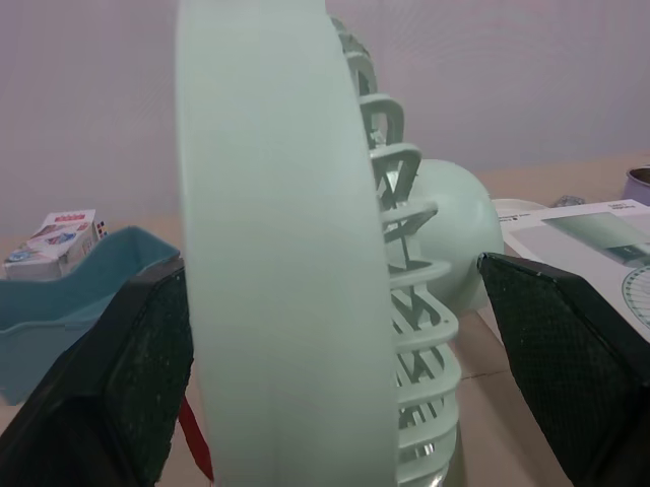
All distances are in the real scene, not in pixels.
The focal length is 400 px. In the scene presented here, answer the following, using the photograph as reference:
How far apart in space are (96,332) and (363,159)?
0.164 ft

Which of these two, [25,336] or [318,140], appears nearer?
[318,140]

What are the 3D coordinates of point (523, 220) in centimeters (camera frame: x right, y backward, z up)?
(15.2, -30.5, 1.5)

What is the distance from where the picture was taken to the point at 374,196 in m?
0.061

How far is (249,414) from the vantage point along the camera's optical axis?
57 mm

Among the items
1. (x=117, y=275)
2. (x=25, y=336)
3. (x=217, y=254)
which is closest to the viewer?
(x=217, y=254)

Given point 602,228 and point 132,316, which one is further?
point 602,228

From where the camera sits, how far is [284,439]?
0.192 feet

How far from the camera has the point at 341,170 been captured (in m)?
0.060

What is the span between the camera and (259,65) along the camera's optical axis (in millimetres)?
64

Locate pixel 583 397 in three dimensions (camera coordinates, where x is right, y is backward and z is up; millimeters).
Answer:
(42, -64, -26)

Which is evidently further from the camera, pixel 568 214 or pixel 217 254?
pixel 568 214

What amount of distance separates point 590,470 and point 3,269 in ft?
1.503

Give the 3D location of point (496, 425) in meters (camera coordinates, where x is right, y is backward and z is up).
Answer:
(0.107, -0.248, -0.117)

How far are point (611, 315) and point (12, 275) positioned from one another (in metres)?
0.451

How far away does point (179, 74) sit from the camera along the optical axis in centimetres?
6.2

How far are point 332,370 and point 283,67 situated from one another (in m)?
0.048

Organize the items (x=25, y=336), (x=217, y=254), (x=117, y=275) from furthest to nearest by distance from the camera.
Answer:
(x=117, y=275) → (x=25, y=336) → (x=217, y=254)

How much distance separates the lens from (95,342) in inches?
2.39

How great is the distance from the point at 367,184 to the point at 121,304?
0.046m

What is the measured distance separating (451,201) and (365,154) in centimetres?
5.4

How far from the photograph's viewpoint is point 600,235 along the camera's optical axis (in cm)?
28.3

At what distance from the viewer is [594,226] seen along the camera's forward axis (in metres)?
0.293
